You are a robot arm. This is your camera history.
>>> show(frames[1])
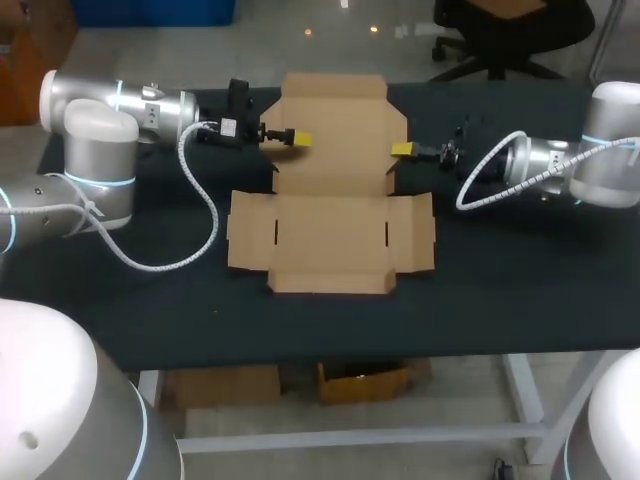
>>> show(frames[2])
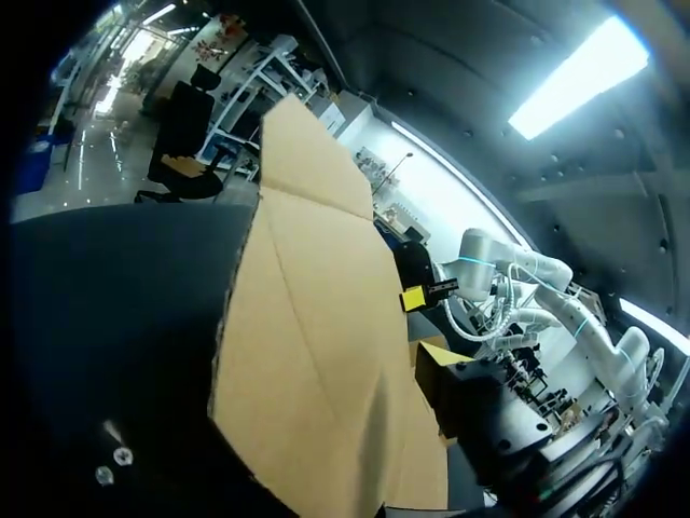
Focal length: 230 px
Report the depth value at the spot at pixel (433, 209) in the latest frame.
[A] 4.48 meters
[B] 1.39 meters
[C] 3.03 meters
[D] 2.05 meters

A

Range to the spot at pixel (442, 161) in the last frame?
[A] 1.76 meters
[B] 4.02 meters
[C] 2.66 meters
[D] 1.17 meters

B

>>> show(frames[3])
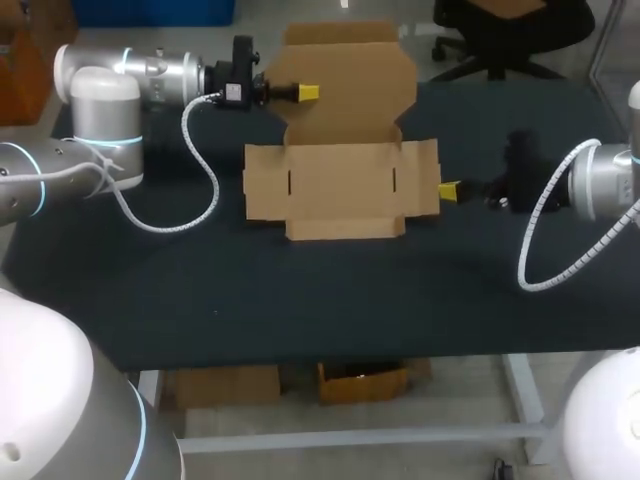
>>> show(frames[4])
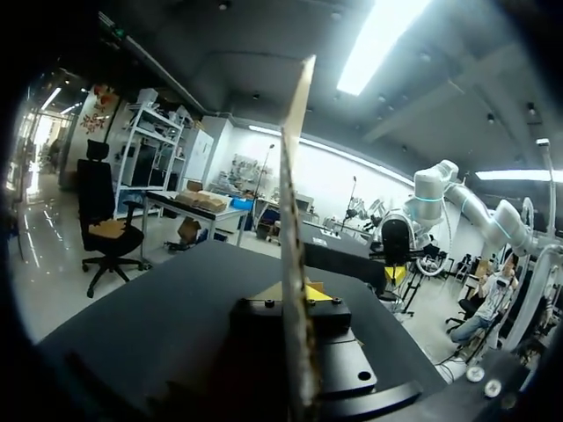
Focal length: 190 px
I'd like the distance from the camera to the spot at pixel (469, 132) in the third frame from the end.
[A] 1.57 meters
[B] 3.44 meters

B

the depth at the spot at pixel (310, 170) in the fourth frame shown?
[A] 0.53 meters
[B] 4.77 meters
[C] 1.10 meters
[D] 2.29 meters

B

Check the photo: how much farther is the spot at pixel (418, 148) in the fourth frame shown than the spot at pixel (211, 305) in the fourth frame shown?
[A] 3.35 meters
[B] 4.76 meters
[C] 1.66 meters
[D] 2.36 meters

A

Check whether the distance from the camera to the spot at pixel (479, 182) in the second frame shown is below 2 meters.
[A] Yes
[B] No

B

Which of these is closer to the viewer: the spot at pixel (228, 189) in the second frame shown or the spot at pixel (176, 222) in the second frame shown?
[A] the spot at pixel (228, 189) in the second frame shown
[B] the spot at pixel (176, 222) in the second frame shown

B

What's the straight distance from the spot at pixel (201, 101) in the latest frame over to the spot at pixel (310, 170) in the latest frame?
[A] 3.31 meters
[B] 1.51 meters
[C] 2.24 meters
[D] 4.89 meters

A

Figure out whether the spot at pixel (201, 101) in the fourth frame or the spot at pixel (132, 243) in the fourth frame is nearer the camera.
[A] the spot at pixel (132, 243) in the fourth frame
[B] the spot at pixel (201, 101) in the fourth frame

A

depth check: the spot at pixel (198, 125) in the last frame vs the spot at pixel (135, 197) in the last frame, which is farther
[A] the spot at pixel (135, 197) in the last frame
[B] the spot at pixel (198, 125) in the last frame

B

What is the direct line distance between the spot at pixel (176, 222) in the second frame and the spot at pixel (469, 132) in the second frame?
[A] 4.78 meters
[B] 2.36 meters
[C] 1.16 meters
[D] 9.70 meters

A

